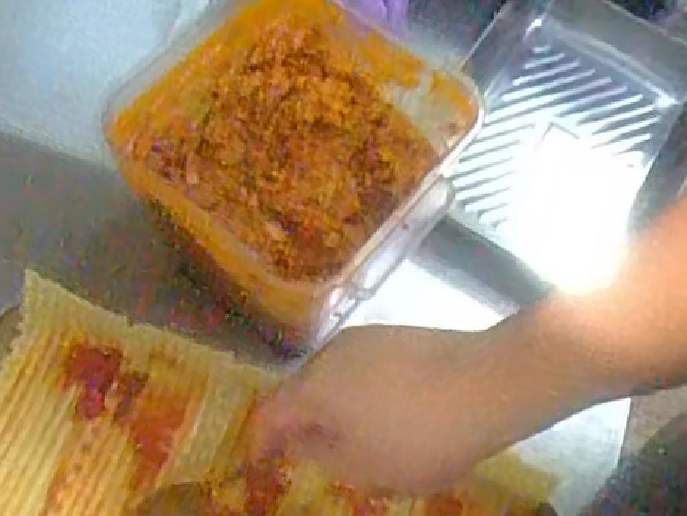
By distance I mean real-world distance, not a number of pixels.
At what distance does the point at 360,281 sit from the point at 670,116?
35.6 centimetres

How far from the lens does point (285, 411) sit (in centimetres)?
45.3

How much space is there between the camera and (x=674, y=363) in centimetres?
38.9

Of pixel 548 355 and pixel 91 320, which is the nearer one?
pixel 548 355

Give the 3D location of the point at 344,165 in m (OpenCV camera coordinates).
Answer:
(0.000, -0.059, 0.562)

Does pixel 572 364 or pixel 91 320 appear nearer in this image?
pixel 572 364

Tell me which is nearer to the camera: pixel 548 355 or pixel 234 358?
pixel 548 355

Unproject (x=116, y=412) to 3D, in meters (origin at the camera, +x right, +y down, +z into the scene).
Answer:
(-0.151, 0.103, 0.588)

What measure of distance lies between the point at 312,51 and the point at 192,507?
0.295 m

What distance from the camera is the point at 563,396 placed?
1.338 feet

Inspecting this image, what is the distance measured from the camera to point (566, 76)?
726mm

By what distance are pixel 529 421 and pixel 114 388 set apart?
0.301 metres

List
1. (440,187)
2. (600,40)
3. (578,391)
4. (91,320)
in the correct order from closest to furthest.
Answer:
(578,391)
(440,187)
(91,320)
(600,40)

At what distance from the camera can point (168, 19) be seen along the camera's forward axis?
2.347 feet

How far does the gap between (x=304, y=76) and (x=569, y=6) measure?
283 millimetres

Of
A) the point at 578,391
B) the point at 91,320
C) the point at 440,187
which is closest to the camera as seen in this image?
the point at 578,391

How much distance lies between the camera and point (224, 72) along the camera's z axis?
54.4 centimetres

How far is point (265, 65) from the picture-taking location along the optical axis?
0.552m

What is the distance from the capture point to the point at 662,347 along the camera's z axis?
38.8cm

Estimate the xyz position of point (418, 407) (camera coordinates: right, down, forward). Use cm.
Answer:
(3.6, 7.2, 42.8)

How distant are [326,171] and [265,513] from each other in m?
0.220

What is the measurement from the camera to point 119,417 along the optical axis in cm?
58.9

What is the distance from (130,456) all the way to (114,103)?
230 mm
